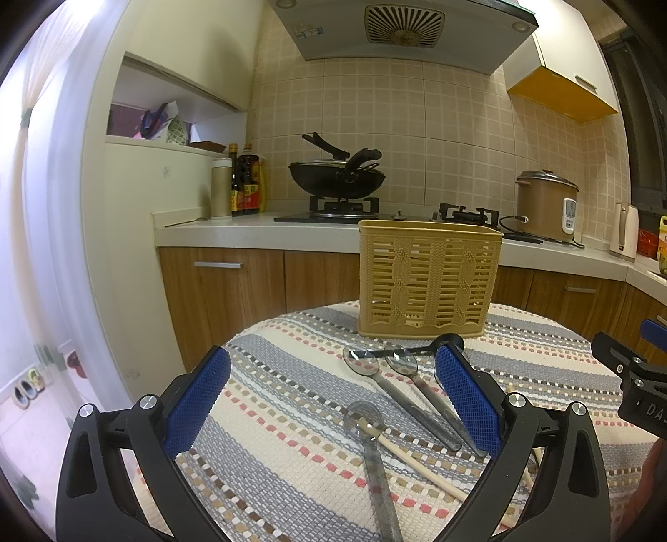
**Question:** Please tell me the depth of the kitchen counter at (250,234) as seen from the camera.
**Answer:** About 55.3 cm

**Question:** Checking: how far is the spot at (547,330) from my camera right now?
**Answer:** About 30.3 cm

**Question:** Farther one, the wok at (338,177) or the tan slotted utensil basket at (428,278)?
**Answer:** The wok

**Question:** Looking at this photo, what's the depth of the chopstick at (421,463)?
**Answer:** About 15.2 cm

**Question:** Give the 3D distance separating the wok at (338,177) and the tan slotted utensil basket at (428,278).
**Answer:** About 48.3 cm

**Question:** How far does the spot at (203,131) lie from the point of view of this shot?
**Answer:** About 105.0 cm

